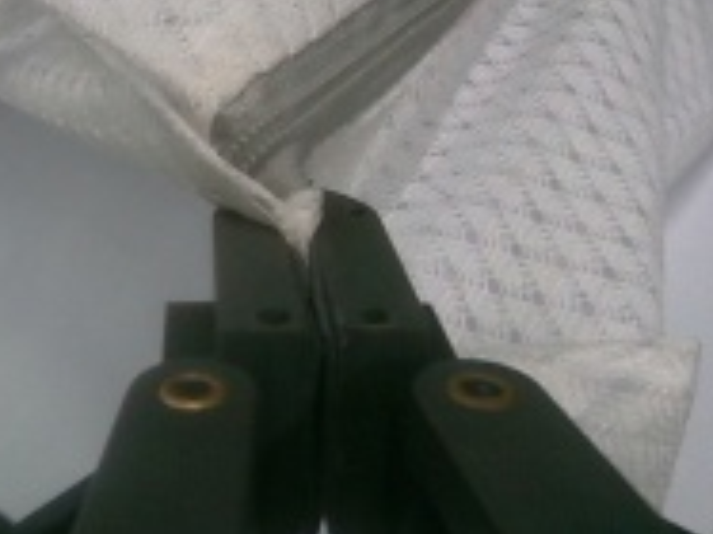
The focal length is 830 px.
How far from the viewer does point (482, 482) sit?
0.211 ft

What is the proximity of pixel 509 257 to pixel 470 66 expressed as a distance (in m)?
0.056

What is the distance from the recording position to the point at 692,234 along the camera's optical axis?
0.230 m

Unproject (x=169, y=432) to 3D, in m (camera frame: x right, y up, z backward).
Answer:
(-0.015, -0.014, -0.067)

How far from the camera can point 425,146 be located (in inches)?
6.84

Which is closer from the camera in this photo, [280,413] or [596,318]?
[280,413]

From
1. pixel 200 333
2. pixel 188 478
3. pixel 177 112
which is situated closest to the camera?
pixel 188 478

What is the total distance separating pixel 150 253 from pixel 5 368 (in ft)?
0.132

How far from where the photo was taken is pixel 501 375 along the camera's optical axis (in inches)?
3.12

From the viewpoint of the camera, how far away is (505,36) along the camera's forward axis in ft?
0.628

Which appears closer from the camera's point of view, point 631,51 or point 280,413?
point 280,413

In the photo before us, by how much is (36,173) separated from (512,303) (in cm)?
11.0

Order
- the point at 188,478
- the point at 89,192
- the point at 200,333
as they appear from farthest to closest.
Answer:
the point at 89,192, the point at 200,333, the point at 188,478

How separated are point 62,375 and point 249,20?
0.261 ft

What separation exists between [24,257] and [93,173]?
27 millimetres

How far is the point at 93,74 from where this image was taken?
0.422ft

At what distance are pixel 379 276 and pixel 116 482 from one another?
0.041 metres

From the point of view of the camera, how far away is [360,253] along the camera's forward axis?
9.8 cm

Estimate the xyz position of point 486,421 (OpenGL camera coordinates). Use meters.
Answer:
(0.010, -0.013, -0.072)

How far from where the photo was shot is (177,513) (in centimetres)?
5.9

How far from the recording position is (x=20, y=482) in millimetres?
150

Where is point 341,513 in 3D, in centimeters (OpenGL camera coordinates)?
(-0.2, -2.4, -8.4)
